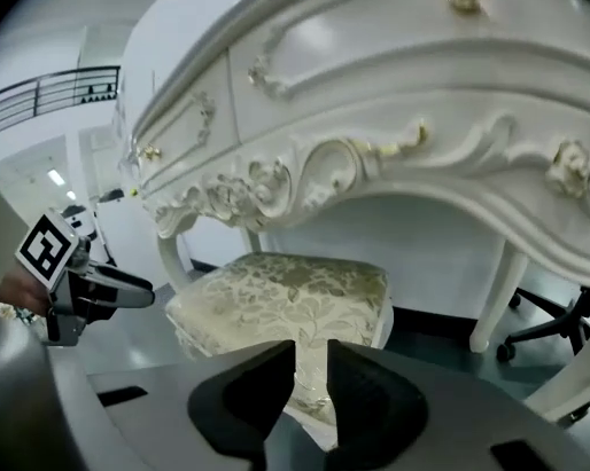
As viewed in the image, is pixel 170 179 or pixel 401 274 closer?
pixel 170 179

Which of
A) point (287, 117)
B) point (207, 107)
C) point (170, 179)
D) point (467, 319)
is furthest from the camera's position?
point (467, 319)

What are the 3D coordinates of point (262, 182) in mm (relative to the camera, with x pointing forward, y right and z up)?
(157, -30, 48)

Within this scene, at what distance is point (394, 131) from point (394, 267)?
549mm

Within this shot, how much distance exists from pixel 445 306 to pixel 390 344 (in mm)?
246

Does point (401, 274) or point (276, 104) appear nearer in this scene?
point (276, 104)

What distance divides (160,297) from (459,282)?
1782mm

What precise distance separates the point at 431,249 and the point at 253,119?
555 mm

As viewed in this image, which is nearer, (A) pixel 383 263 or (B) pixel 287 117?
(B) pixel 287 117

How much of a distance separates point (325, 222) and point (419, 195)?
536mm

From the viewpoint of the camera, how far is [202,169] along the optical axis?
0.215 metres

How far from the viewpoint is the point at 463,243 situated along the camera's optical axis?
37.4 centimetres

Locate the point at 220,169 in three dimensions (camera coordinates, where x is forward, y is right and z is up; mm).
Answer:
(191, -85, 77)

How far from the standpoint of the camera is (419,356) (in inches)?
16.74

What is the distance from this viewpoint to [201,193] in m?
0.223

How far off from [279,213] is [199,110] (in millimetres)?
177

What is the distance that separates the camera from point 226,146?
0.181 meters

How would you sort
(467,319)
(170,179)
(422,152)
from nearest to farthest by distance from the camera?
(422,152) < (170,179) < (467,319)

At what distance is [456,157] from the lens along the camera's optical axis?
0.213 ft

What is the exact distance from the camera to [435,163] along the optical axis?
0.242ft

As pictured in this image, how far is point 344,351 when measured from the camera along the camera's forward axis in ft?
0.285

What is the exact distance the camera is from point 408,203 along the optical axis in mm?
444

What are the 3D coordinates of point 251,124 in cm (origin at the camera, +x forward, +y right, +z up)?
(15.3, -4.2, 10.6)
